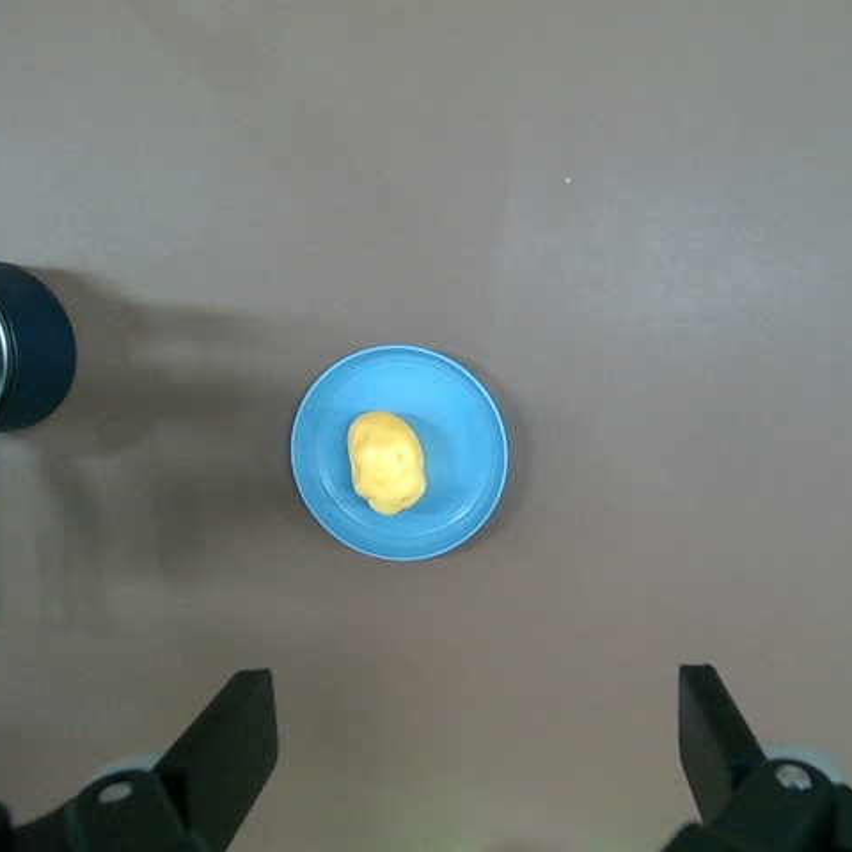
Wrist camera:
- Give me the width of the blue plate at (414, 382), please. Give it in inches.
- 8 in
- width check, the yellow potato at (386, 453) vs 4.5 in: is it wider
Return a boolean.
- False
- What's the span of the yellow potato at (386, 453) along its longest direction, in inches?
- 3 in
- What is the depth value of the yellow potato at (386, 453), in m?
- 0.59 m
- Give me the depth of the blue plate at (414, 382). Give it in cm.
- 62 cm
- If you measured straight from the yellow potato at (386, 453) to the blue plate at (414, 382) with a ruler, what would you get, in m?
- 0.07 m
